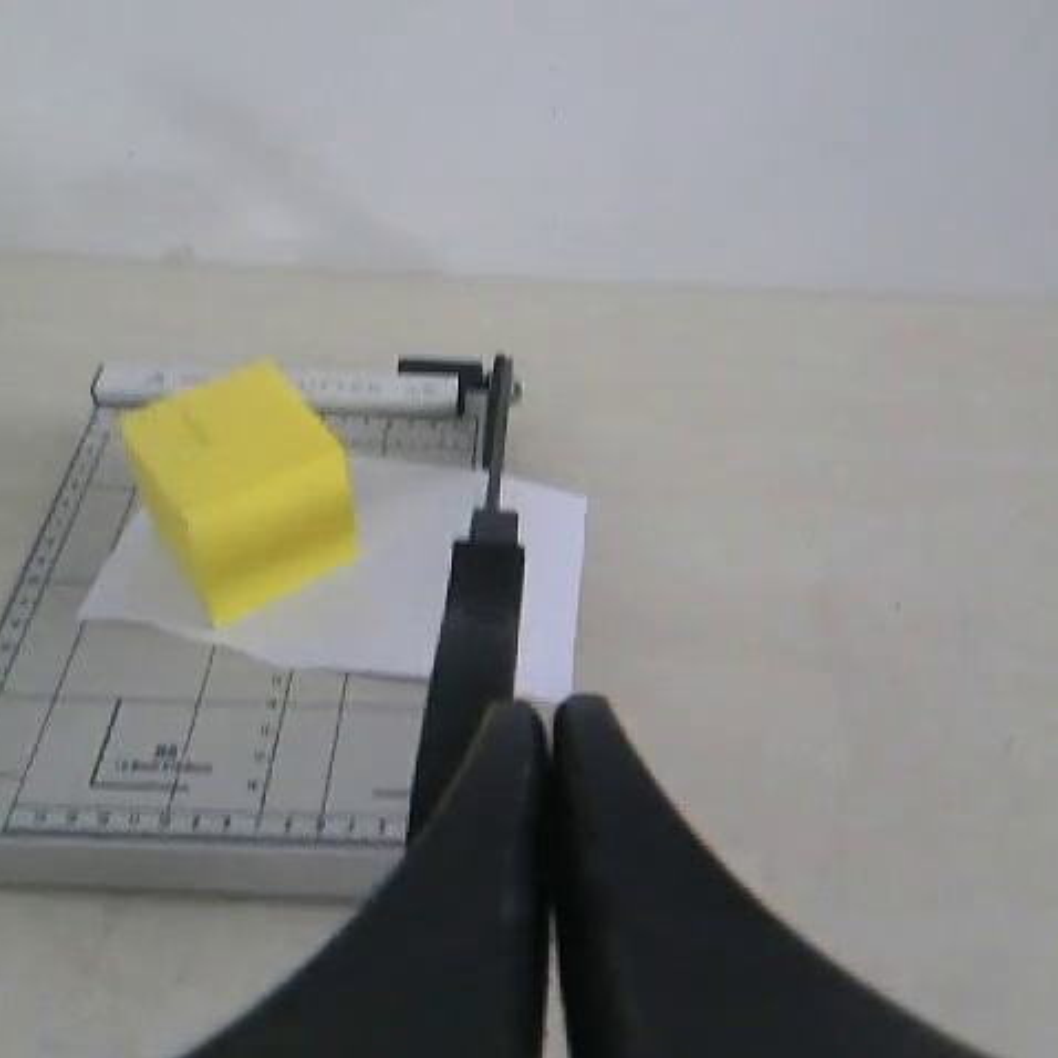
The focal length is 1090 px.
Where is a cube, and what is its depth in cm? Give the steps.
Pixel: (246, 483)
Endpoints: (198, 386), (300, 590)
Span in the image = √((300 - 198)² + (590 - 386)²) = 228 px
Real span ≈ 8.5 cm
Distance from the camera = focal length × real span / span in the image = 1090 × 8.5 / 228 = 40.6 cm
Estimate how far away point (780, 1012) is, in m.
0.06
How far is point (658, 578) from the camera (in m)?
0.47
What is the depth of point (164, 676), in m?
0.39
